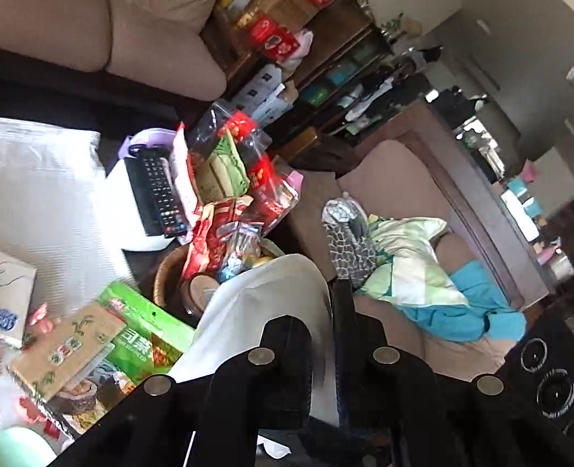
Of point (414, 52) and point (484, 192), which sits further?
point (414, 52)

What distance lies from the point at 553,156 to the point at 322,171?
3.464 meters

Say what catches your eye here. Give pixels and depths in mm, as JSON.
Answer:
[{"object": "flat tan packet", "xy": [63, 351], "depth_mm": 409}, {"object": "basket", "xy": [166, 280], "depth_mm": 583}, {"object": "green snack bag", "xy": [144, 343], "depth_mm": 501}, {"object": "black remote", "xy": [159, 190], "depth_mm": 600}]

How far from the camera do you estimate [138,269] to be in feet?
2.020

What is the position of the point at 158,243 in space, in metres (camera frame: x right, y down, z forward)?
(-0.242, 0.022, 0.601)

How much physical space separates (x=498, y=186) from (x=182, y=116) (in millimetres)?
1784

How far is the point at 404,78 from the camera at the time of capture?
2.982 metres

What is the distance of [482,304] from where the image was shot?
1.354 meters

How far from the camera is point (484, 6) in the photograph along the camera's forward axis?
7.825 feet

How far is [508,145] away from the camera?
372.8 cm

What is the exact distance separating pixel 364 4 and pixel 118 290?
8.887 feet

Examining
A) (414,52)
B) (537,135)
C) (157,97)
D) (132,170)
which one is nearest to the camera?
(132,170)

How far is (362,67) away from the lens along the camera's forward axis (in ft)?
8.602

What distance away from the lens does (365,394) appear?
7.3 cm

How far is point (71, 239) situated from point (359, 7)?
246.9 cm

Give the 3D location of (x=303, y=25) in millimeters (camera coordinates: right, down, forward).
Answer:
(84, -1465, 2061)

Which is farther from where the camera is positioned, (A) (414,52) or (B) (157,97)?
(A) (414,52)

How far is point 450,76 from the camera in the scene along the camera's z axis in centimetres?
357.3
